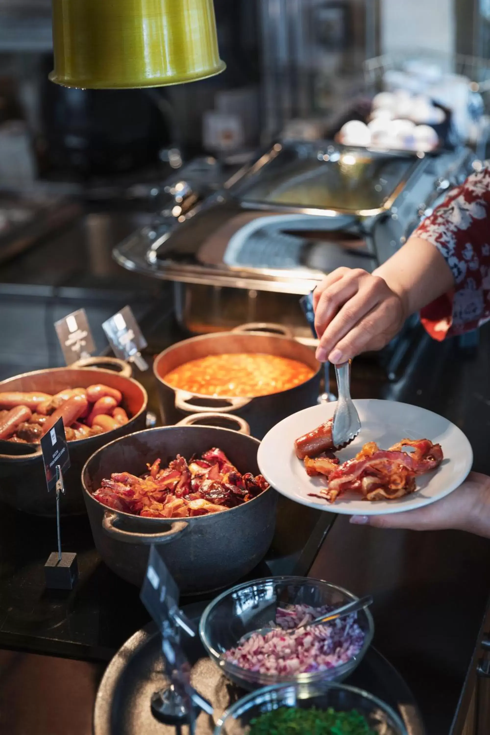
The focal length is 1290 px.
### How far apart are the glass bowl seen at (259, 615) and the pot with bacon seen at (181, 503) in real space, point to point? (Unit: meters)
Approximately 0.17 m

### Is the glass bowl seen at (259, 615) farther from the camera than the chafing dish lid seen at (264, 244), or is it the other way around?
The chafing dish lid

### Between the chafing dish lid seen at (264, 244) and the white plate seen at (372, 430), what's the distance? (Unit: meters)
Approximately 0.59 m

### Is the white plate seen at (372, 430) at less than 2.5 m from the camera? Write 1 for yes and 0 for no.
1

### Q: distance between the spot at pixel (297, 354) and the spot at pixel (86, 398)? (Unit: meters)
Approximately 0.35 m

### Estimate depth: the pot with bacon seen at (181, 503). (Unit: meters)
Approximately 1.52 m

### Is the spot at pixel (279, 597) more than 3 m from where the picture was taken? Write 1 for yes and 0 for no.
0

